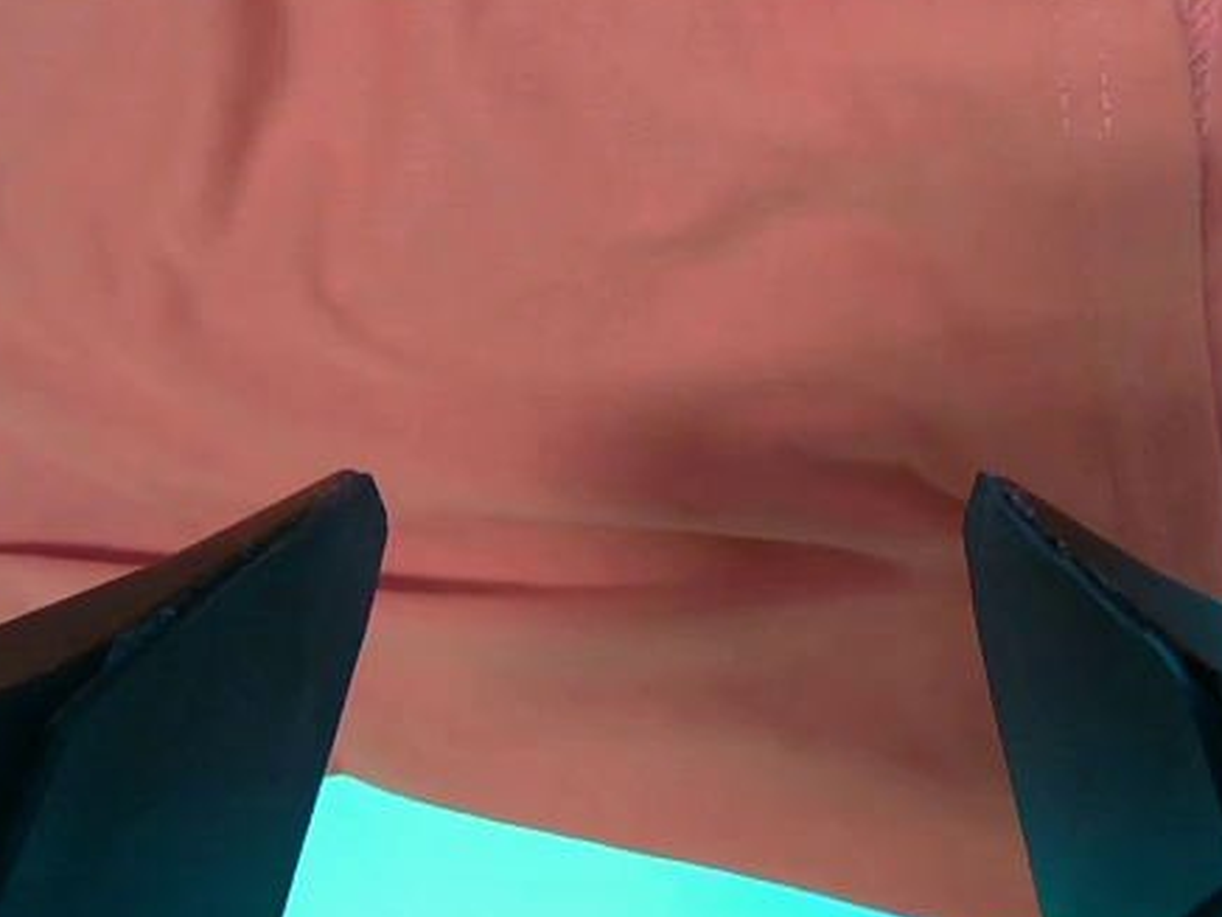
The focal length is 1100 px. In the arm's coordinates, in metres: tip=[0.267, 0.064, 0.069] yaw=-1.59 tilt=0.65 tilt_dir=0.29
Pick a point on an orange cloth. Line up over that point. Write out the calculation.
Orange cloth: pixel (777, 161)
Where the gripper would land: (758, 385)
Error right in the picture ≈ 0.003 m
Error up in the picture ≈ 0.041 m
Picture right, in the arm's axes = (cos(yaw), sin(yaw)) = (cos(-1.59), sin(-1.59)) = (-0.019, -1.000)
Picture up, in the arm's axes = (-sin(yaw), cos(yaw)) = (1.000, -0.019)
Move = error right * picture right + error up * picture up = 0.003 * (-0.019, -1.000) + 0.041 * (1.000, -0.019) = (0.041, -0.004) m
Goal = tip + move = (0.267, 0.064) + (0.041, -0.004) = (0.308, 0.060) m
Length of the move = sqrt(0.041^2 + (-0.004)^2) = 0.041 m
Already lined up (within 0.02 m)? 0.041 >= 0.02, so no
